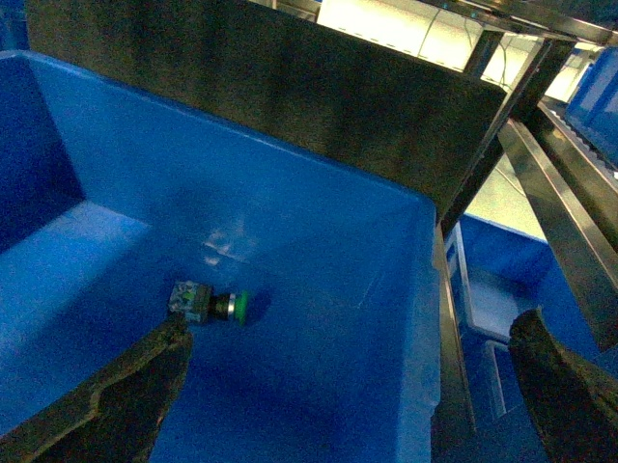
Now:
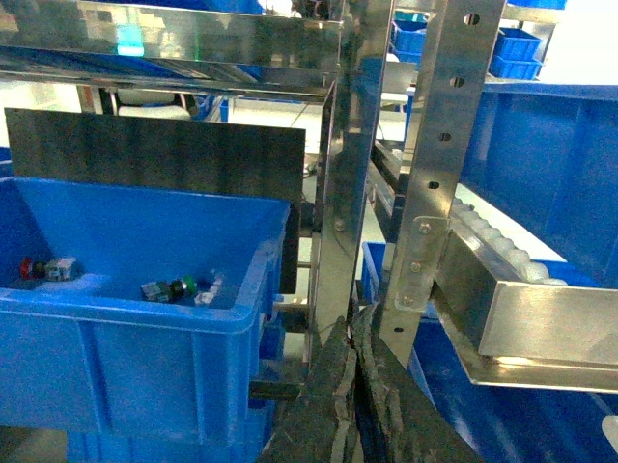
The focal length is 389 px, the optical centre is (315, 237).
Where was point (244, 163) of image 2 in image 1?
[383, 122]
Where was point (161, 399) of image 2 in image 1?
out of view
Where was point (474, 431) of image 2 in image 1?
out of view
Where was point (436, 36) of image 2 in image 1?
out of view
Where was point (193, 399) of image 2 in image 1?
out of view
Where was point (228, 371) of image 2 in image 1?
out of view
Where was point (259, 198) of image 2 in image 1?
[389, 184]
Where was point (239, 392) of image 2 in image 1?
out of view
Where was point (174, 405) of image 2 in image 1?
out of view
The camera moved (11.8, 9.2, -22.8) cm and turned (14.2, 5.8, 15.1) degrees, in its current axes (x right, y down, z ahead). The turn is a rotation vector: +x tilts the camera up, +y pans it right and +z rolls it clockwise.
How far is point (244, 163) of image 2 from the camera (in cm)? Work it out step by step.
In image 1: (383, 122)
Lens distortion: small
With the camera's turn undone = (383, 122) rotated by (-14.2, -5.8, -15.1) degrees = (323, 213)
Parallax in x = 323 - 244 = 79 px
Pixels from centre = 323 - 315 = 8 px
Depth = (focal length × move right - pixels from centre × move ahead) / parallax = (389 × 11.8 - 8 × (-22.8)) / 79 = (4590.2 - (-182.4)) / 79 = 4772.6 / 79 = 60.4 cm
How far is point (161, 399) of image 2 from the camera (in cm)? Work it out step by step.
In image 1: out of view, so can't triangulate
Estimated depth ≈ 35.4 cm
